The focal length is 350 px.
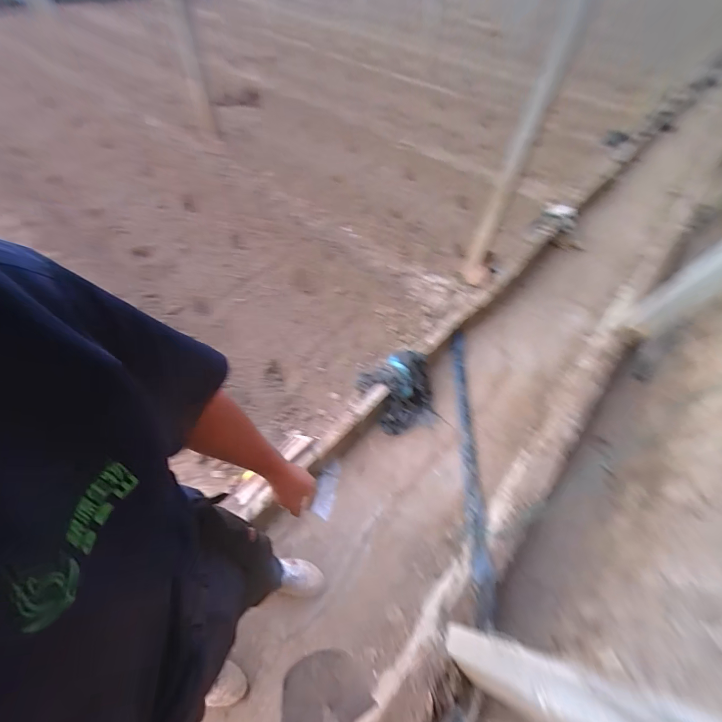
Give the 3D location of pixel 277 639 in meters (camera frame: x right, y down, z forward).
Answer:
(-0.266, 0.888, 1.123)

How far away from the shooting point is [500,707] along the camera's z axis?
2.853ft

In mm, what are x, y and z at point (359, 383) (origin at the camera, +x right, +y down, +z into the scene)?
(-8, 110, 1714)

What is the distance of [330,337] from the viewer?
6.836ft

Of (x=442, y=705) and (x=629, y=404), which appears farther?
(x=629, y=404)

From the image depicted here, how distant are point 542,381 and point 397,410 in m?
0.821

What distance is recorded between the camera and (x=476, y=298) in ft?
7.029

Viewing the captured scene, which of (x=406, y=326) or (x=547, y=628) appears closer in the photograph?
(x=547, y=628)

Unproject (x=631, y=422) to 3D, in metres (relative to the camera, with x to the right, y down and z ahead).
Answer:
(1.262, 0.285, 1.640)

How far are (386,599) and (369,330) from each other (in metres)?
1.391

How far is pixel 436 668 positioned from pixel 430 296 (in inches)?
72.92

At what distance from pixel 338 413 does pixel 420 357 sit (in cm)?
48.3

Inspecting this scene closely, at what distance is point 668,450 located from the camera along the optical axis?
120.9 centimetres

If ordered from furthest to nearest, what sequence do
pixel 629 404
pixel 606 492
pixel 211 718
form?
pixel 629 404, pixel 606 492, pixel 211 718

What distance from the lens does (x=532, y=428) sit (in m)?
1.634

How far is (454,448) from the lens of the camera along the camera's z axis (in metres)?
1.557

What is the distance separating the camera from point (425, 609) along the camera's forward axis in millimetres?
1160

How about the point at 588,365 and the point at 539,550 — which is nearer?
the point at 539,550

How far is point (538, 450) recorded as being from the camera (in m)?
1.496

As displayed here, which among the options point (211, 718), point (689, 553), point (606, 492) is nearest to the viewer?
point (689, 553)

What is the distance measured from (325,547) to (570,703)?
883 millimetres

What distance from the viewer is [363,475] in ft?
4.761

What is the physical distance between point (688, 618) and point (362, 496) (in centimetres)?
95.1
